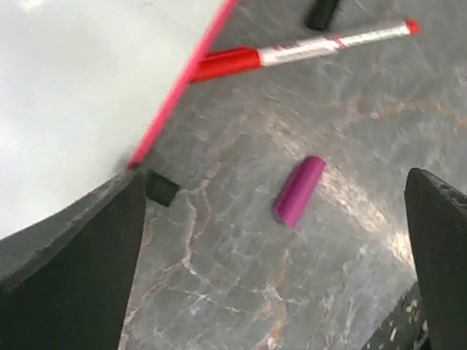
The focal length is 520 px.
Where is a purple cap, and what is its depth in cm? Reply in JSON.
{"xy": [298, 190], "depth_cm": 29.4}
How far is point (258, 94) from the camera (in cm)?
30.2
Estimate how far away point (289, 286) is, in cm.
29.5
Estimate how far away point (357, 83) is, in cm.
31.7
